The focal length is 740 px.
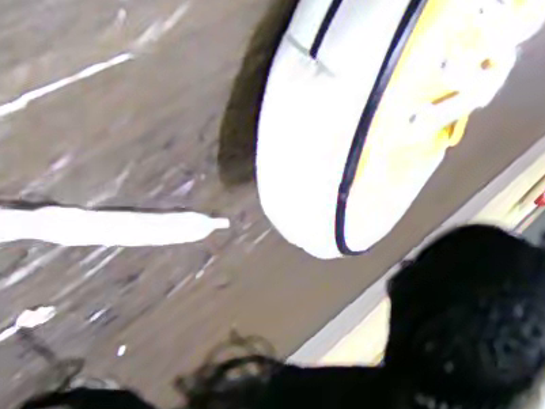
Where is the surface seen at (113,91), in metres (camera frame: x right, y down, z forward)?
(-0.036, -0.026, 0.190)

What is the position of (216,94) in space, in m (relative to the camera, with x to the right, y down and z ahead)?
(-0.014, -0.031, 0.224)

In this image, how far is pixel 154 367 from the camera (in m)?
0.36

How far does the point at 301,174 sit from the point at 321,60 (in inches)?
1.68

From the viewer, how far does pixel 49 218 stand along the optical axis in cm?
20.7

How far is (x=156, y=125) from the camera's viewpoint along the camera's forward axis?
0.21 metres

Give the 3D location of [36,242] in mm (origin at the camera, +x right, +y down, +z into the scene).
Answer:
(-61, 11, 211)

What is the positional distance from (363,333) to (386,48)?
0.42 m

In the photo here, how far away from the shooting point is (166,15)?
184mm

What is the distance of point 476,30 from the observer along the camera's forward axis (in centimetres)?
19.8

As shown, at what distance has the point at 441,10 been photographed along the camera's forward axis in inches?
7.24

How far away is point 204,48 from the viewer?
0.667ft

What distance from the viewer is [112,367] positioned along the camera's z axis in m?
0.32

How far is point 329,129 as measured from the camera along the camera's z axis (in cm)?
22.2
